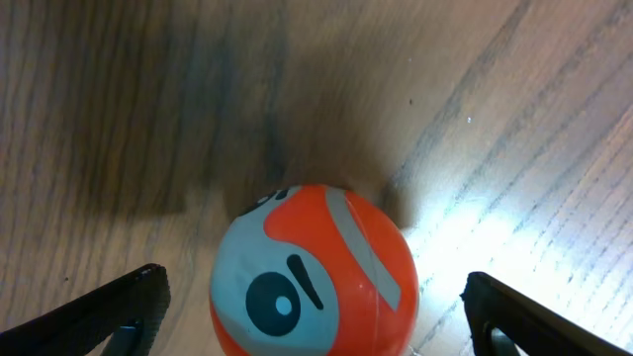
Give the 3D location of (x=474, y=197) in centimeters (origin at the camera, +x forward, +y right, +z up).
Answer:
(11.8, 5.9, -0.8)

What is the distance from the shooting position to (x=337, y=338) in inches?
2.67

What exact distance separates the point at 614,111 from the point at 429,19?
7.2cm

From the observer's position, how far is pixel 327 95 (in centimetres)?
11.1

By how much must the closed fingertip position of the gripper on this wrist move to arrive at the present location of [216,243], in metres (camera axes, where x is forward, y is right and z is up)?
(0.030, -0.038, 0.009)

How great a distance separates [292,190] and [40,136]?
0.327 feet

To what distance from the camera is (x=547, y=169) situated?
0.377ft

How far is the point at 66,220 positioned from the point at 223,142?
7.1 cm

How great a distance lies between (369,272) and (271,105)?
0.067 meters

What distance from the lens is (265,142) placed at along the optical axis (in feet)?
0.377

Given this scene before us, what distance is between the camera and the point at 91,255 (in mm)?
128

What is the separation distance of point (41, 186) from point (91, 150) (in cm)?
2.6

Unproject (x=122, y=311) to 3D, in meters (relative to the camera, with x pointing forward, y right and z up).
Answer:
(0.075, -0.045, -0.032)

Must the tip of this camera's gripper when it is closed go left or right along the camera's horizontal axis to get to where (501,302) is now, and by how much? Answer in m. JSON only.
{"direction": "right", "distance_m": 0.046}

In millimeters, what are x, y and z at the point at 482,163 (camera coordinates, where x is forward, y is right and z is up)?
(115, 61, 5)

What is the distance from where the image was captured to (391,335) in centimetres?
7.3

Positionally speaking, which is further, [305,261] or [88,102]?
[88,102]

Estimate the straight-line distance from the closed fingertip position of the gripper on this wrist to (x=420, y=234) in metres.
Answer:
0.051

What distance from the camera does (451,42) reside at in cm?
10.5

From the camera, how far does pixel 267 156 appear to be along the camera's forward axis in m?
0.116

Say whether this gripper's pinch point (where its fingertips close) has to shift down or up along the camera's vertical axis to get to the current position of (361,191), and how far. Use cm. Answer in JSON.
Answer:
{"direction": "up", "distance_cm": 2.9}

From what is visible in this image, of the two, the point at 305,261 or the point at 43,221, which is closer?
the point at 305,261

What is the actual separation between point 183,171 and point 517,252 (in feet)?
0.428

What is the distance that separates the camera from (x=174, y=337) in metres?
0.136
